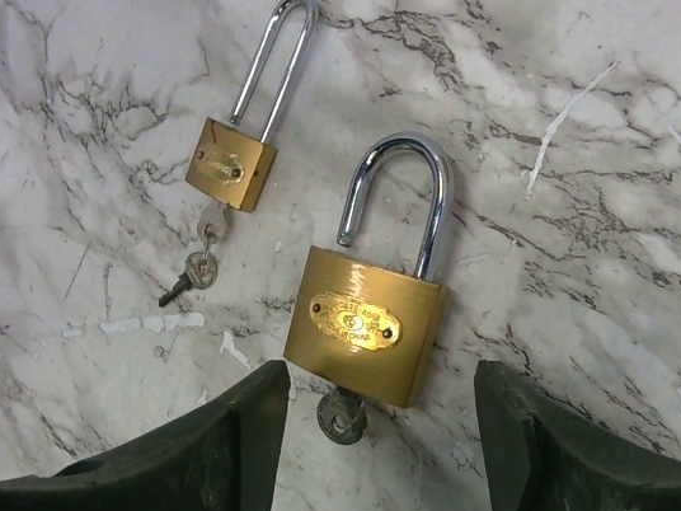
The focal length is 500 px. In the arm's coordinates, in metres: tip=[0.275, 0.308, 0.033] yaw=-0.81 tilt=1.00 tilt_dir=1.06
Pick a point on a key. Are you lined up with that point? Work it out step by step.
Key: at (341, 412)
Where the gripper would land if lowered vertically: (387, 368)
Offset right in the image ~ -0.022 m
Offset up in the image ~ -0.016 m
Image right, in the arm's axes = (cos(yaw), sin(yaw)) = (cos(-0.81), sin(-0.81)) = (0.689, -0.724)
Image up, in the arm's axes = (-sin(yaw), cos(yaw)) = (0.724, 0.689)
Move = offset right * image right + offset up * image up = -0.022 * (0.689, -0.724) + (-0.016) * (0.724, 0.689) = (-0.027, 0.005) m
New position = tip + move = (0.275, 0.308) + (-0.027, 0.005) = (0.248, 0.313) m
Length of the move = sqrt((-0.027)**2 + 0.005**2) = 0.027 m
Lined up (within 0.02 m)? 0.027 >= 0.02, so no
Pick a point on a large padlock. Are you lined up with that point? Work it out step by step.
Large padlock: at (366, 324)
Where the gripper would land if lowered vertically: (387, 368)
Offset right in the image ~ -0.007 m
Offset up in the image ~ 0.013 m
Image right, in the arm's axes = (cos(yaw), sin(yaw)) = (cos(-0.81), sin(-0.81)) = (0.689, -0.724)
Image up, in the arm's axes = (-sin(yaw), cos(yaw)) = (0.724, 0.689)
Move = offset right * image right + offset up * image up = -0.007 * (0.689, -0.724) + 0.013 * (0.724, 0.689) = (0.005, 0.014) m
New position = tip + move = (0.275, 0.308) + (0.005, 0.014) = (0.280, 0.322) m
Length of the move = sqrt(0.005**2 + 0.014**2) = 0.015 m
Lined up (within 0.02 m)? 0.015 < 0.02, so yes
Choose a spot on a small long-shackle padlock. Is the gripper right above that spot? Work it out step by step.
Small long-shackle padlock: at (234, 164)
Where the gripper would land if lowered vertically: (387, 368)
Offset right in the image ~ -0.060 m
Offset up in the image ~ 0.071 m
Image right, in the arm's axes = (cos(yaw), sin(yaw)) = (cos(-0.81), sin(-0.81)) = (0.689, -0.724)
Image up, in the arm's axes = (-sin(yaw), cos(yaw)) = (0.724, 0.689)
Move = offset right * image right + offset up * image up = -0.060 * (0.689, -0.724) + 0.071 * (0.724, 0.689) = (0.010, 0.092) m
New position = tip + move = (0.275, 0.308) + (0.010, 0.092) = (0.285, 0.400) m
Length of the move = sqrt(0.010**2 + 0.092**2) = 0.093 m
Lined up (within 0.02 m)? 0.093 >= 0.02, so no
